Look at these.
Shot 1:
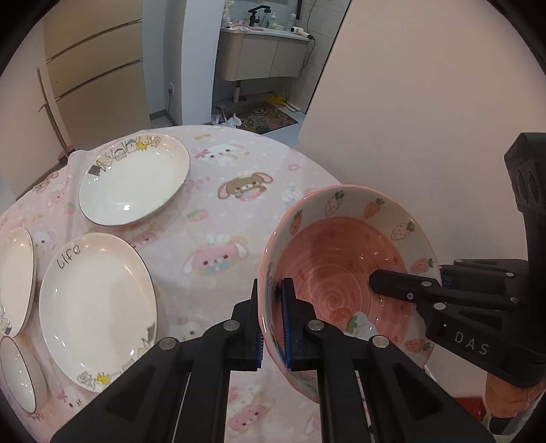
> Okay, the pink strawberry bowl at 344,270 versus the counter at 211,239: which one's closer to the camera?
The pink strawberry bowl
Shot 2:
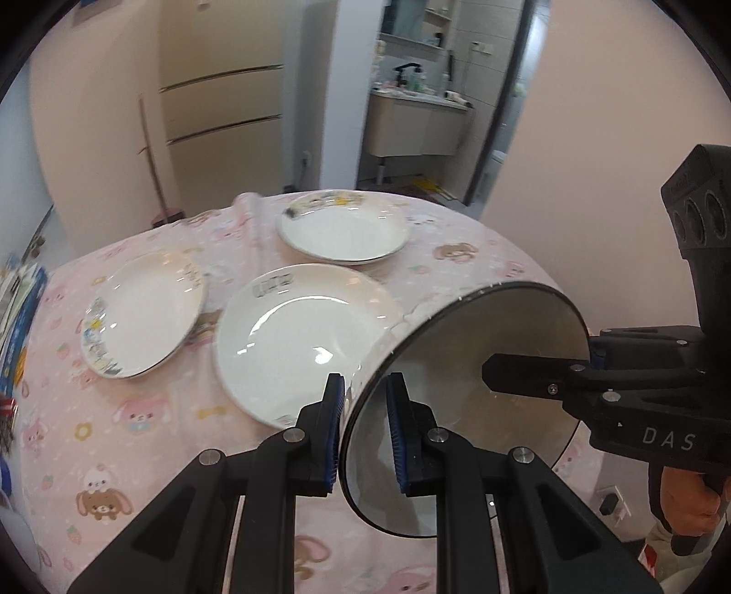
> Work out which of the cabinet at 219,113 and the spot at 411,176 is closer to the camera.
The cabinet at 219,113
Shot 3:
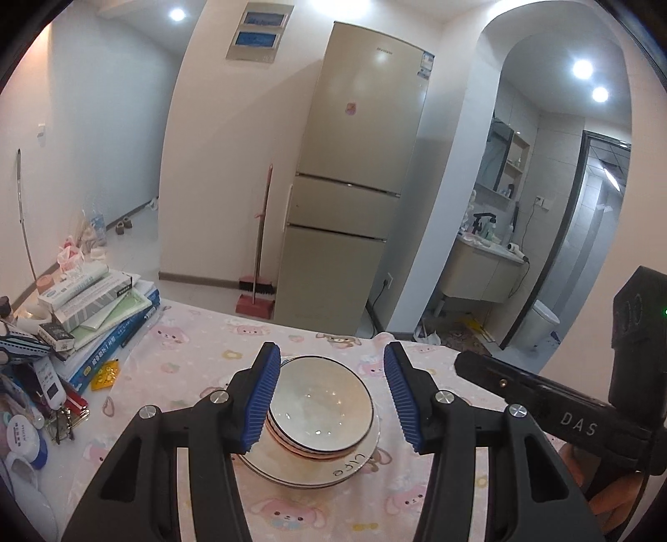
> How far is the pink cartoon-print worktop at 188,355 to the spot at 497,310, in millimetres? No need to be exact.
2438 mm
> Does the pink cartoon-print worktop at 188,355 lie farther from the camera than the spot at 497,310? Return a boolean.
False
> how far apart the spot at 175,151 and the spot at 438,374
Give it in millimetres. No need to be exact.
1814 mm
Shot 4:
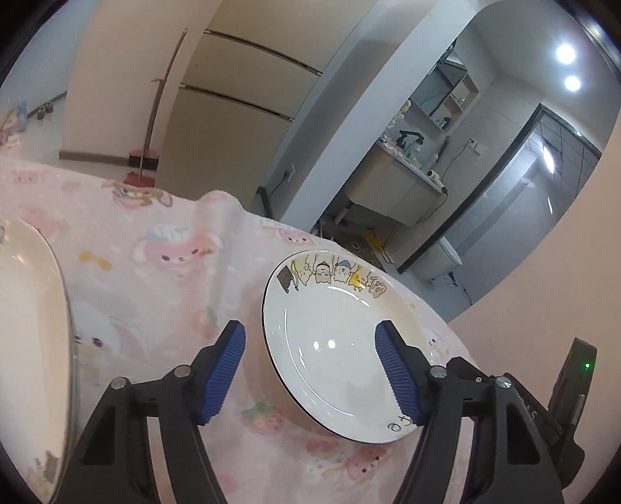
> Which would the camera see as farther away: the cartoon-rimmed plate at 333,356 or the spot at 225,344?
The cartoon-rimmed plate at 333,356
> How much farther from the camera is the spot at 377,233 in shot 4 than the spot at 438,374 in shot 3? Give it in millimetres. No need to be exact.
1824 mm
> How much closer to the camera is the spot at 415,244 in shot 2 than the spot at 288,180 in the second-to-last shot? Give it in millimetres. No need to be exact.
1034 mm
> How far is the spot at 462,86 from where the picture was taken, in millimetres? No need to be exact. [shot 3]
1006 mm
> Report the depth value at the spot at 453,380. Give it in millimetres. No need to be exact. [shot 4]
66 mm
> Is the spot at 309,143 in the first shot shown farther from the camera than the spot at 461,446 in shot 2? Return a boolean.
True
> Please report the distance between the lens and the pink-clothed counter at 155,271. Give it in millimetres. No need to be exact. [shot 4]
167 mm
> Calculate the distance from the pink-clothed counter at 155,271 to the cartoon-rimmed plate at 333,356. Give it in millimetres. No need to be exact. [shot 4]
174 mm
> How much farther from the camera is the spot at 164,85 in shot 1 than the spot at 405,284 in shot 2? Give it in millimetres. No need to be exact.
835 mm
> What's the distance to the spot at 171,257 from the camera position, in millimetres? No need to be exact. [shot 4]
186 mm
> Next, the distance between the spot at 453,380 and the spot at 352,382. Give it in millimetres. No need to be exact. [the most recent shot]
149 mm
